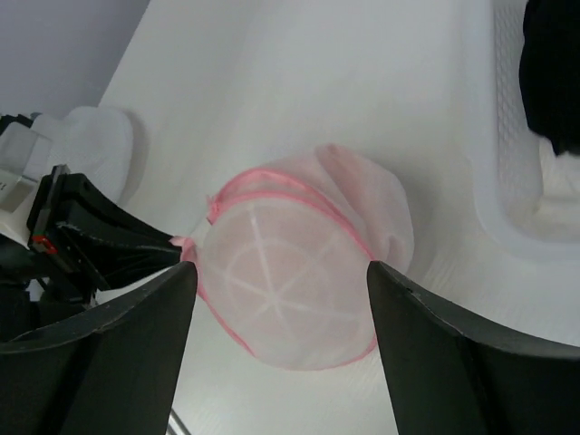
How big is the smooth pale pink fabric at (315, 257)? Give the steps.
Actual size: about 18.2 cm
Edge pixels: (212, 309), (408, 212)
Size in pixels = sqrt((408 - 212)^2 + (309 - 212)^2) = 219 px
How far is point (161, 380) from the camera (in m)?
0.11
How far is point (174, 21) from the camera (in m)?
0.57
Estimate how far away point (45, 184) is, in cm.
25.9
